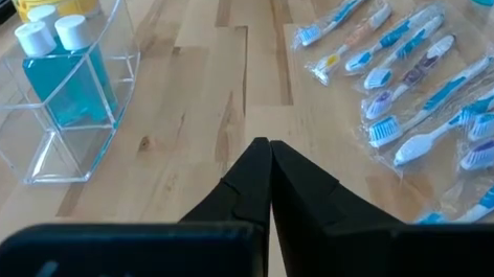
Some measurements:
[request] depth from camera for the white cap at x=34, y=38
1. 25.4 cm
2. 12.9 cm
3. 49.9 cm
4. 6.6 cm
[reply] 1
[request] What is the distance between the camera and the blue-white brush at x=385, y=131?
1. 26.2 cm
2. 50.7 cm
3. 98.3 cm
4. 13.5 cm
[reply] 1
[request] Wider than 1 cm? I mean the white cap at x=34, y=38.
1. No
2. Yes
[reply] 2
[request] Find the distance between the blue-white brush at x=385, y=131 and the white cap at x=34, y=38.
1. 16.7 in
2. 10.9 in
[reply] 2
